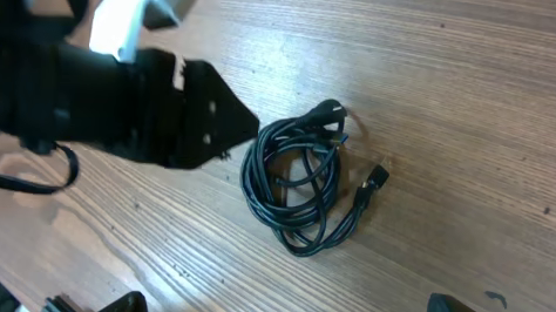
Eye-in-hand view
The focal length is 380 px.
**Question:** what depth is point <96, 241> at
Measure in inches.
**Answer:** 21.4 inches

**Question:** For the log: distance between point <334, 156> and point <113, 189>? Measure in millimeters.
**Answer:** 336 millimeters

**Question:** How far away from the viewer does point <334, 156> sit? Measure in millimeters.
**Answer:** 372 millimeters

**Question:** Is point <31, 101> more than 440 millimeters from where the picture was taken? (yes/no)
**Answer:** no

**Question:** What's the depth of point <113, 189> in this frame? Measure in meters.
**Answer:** 0.541 meters

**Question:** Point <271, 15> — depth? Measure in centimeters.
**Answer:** 45.0 centimeters

